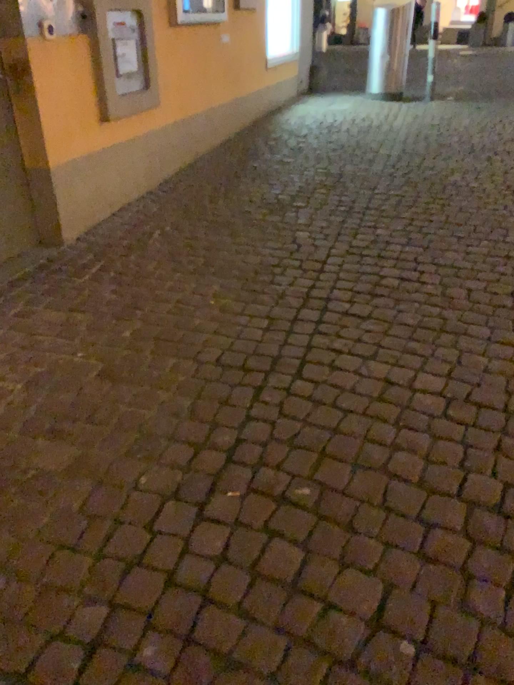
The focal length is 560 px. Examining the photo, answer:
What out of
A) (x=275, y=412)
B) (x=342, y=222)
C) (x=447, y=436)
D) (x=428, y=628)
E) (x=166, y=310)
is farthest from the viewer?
(x=342, y=222)

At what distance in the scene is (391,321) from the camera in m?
2.40

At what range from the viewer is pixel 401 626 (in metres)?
1.23

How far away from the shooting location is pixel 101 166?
11.3ft

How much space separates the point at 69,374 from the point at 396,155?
3754mm

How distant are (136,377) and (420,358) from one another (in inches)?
42.3

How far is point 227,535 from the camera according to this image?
58.1 inches

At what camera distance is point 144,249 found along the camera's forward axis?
3.12 m

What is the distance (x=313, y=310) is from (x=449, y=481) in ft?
3.64

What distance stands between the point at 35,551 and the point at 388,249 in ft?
7.68

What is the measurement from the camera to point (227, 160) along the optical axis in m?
4.75

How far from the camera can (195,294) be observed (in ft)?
8.71

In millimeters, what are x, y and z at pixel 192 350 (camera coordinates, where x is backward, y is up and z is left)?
(-2238, -62, 252)

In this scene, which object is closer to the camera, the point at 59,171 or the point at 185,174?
the point at 59,171

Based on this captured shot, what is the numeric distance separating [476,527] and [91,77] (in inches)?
119

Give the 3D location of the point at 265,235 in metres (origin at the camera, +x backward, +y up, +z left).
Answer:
(-3.31, 0.59, -0.05)

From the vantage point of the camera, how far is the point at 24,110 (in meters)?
2.86

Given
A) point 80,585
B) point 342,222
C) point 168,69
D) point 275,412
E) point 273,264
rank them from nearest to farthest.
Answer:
point 80,585 < point 275,412 < point 273,264 < point 342,222 < point 168,69

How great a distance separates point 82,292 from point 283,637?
1.91 metres

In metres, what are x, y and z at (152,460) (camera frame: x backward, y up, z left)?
(-1.72, -0.38, 0.32)

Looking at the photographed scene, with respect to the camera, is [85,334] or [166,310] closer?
[85,334]

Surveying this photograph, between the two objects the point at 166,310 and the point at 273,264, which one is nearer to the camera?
the point at 166,310

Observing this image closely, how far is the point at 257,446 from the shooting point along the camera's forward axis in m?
1.76
